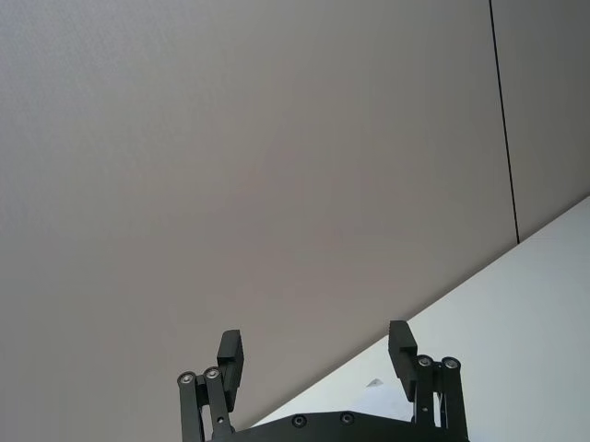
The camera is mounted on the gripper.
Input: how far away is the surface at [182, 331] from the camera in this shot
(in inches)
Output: Estimated at 12.7 inches.
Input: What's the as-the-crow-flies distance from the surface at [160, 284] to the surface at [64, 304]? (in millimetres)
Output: It's about 71 millimetres.
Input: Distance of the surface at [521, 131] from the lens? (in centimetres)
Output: 54.1 centimetres or so.
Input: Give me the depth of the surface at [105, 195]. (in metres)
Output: Close to 0.281 metres.
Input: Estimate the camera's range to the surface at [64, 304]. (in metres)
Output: Looks like 0.274 metres.
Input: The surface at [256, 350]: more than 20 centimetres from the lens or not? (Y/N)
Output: Y
